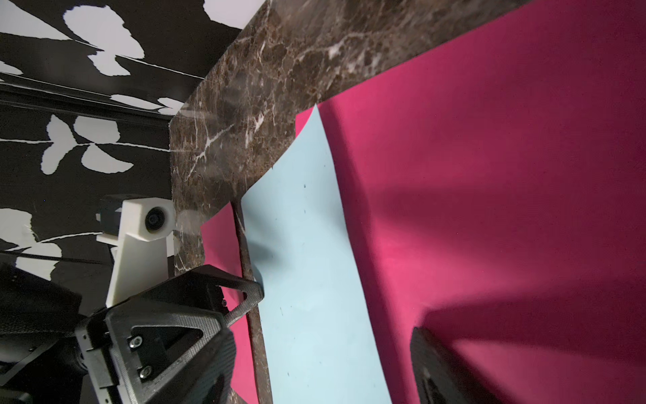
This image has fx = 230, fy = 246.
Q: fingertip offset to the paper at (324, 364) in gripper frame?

0.2 cm to the right; 6.1 cm down; 2.6 cm forward.

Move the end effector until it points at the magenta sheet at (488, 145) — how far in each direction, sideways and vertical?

5.5 cm to the right; 7.1 cm up.

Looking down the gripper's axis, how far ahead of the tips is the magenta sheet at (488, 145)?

Roughly 1.4 cm.

